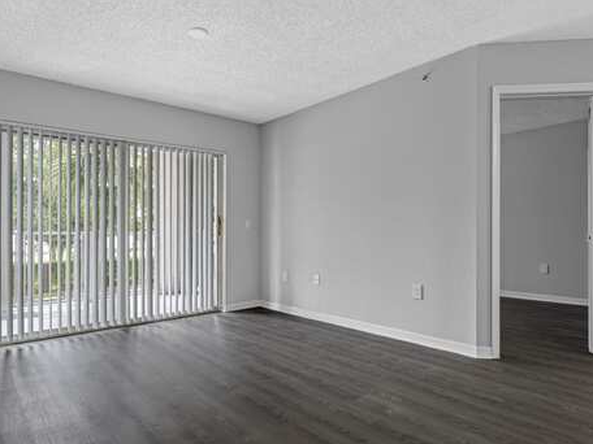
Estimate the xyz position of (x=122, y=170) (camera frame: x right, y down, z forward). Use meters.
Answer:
(-1.89, -0.55, 4.32)

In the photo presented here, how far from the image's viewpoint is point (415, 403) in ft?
8.01

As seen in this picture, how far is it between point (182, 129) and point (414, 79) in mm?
2655

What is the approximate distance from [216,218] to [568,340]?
4.00m

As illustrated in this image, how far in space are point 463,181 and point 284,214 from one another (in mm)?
2385

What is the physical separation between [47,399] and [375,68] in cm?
369

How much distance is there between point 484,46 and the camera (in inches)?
136

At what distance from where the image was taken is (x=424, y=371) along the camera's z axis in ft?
9.78

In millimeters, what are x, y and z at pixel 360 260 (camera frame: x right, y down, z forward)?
(669, 410, 4301)

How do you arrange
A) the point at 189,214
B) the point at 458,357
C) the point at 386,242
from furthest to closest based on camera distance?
the point at 189,214 → the point at 386,242 → the point at 458,357

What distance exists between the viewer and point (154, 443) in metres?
1.90

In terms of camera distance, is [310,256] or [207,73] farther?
[310,256]

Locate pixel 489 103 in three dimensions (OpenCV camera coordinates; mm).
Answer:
(1565, -964, 3441)

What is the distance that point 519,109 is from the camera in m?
5.45

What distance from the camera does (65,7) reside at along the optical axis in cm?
264

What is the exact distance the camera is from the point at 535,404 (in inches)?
96.7

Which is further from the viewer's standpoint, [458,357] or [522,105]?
[522,105]

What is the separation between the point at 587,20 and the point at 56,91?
4508 mm

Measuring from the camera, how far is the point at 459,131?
3.54 metres

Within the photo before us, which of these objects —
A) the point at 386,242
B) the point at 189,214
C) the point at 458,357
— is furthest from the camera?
the point at 189,214

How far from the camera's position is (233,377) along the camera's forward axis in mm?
2826

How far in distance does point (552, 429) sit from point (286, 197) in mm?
3701

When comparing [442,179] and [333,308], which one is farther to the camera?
[333,308]
